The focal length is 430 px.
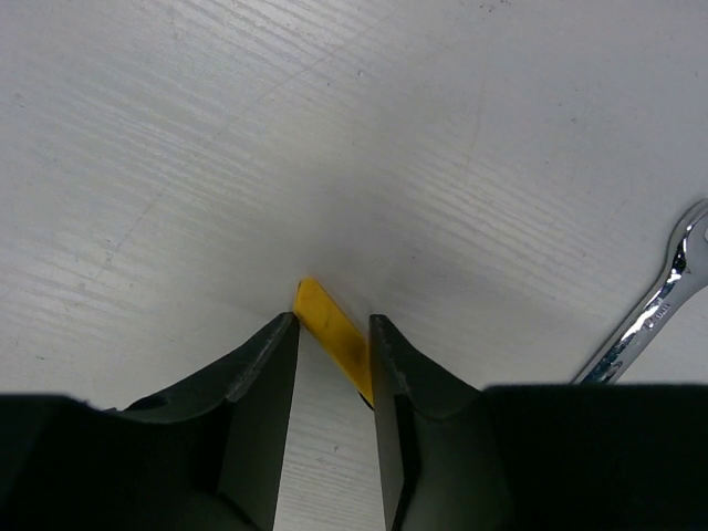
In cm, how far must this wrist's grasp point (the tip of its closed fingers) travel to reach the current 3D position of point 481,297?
5.3

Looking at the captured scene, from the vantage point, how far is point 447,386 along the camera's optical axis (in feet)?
0.271

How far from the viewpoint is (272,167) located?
0.435ft

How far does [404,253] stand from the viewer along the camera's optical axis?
0.144m

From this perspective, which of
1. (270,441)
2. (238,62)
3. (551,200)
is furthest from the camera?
(551,200)

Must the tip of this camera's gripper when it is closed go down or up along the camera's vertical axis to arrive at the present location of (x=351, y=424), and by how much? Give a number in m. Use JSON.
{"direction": "down", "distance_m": 0.040}

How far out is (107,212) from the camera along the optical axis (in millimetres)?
132

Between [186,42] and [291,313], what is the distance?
86 millimetres

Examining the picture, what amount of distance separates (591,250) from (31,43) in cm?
18.3

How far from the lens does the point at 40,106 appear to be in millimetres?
122

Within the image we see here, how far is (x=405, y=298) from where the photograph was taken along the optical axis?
0.149 metres

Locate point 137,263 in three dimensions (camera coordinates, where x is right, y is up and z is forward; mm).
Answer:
(-68, 3, 138)

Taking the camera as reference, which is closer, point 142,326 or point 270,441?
point 270,441

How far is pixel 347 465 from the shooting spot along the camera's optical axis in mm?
168

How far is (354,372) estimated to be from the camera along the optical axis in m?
0.151

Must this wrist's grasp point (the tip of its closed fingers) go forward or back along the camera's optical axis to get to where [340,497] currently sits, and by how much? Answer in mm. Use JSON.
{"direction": "forward", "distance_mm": 23}

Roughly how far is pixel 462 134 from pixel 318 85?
0.153ft

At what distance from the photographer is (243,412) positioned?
0.075m

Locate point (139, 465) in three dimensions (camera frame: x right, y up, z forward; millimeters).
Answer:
(-22, -20, 45)

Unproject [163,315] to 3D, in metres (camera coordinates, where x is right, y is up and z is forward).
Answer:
(-0.062, -0.015, 0.144)

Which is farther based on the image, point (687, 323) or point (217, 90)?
point (687, 323)

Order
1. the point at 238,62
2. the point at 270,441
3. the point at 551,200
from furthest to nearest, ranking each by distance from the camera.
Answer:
the point at 551,200, the point at 238,62, the point at 270,441

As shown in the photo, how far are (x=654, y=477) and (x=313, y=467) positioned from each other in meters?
0.155

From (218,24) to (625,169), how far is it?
0.135m

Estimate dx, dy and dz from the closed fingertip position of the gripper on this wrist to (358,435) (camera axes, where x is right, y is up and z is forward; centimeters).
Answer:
(0.9, -4.5, 1.5)

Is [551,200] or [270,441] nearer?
[270,441]

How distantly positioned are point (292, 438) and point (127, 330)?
7.1 centimetres
